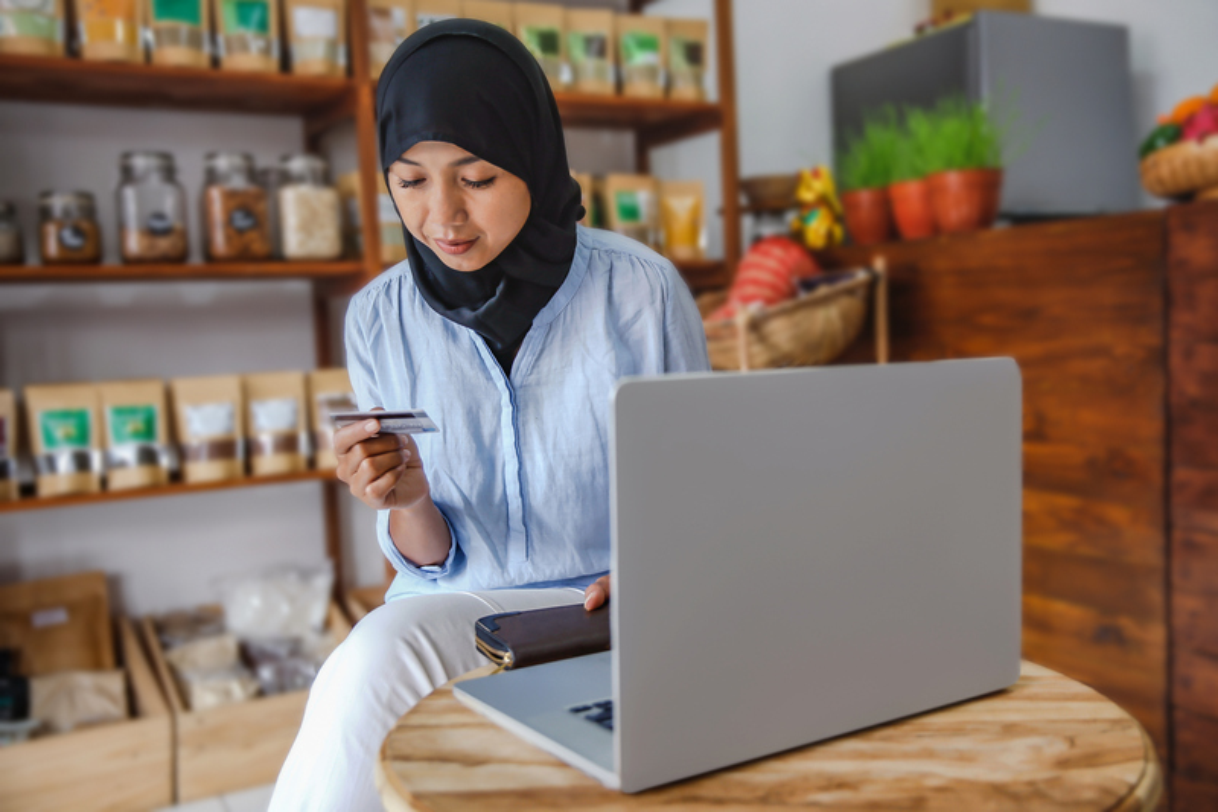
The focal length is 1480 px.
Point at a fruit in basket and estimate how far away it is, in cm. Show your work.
Position in the image: (766, 276)
Endpoints: (707, 320), (803, 249)
Span in pixels = sqrt((803 - 707)^2 + (320 - 249)^2) = 119 px
Physical span ≈ 23.2 cm
Distance = focal length * physical span / span in pixels = 1480 * 23.2 / 119 = 288.5 cm
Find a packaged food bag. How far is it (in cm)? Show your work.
Position in the image: (64, 437)
Endpoints: (58, 384), (72, 492)
Span in pixels = sqrt((72 - 58)^2 + (492 - 384)^2) = 109 px
Physical span ≈ 19.3 cm
Distance = focal length * physical span / span in pixels = 1480 * 19.3 / 109 = 262.1 cm
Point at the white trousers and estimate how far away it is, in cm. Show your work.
Position in the image: (385, 692)
Endpoints: (270, 811), (556, 588)
Span in pixels = sqrt((556 - 270)^2 + (811 - 588)^2) = 363 px
Physical span ≈ 40.2 cm
Distance = focal length * physical span / span in pixels = 1480 * 40.2 / 363 = 163.9 cm
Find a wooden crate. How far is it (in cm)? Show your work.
Position in the image: (230, 732)
Endpoints: (174, 765), (350, 628)
Span in pixels = sqrt((350 - 174)^2 + (765 - 628)^2) = 223 px
Physical span ≈ 39.9 cm
Distance = focal length * physical span / span in pixels = 1480 * 39.9 / 223 = 264.8 cm
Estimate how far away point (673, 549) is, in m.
1.373
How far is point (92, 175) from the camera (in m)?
2.850
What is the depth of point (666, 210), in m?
3.100
